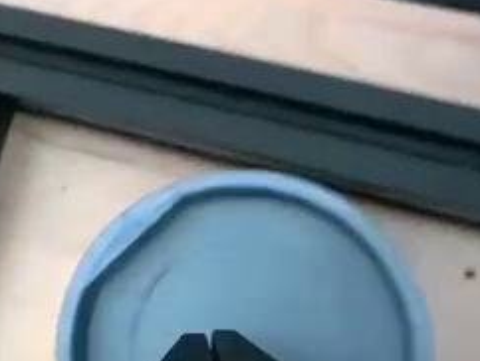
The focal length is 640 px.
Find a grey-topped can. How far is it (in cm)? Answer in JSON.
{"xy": [244, 310], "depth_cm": 11.5}
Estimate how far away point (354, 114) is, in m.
0.122
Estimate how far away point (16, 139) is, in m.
0.162
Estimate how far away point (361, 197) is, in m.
0.139
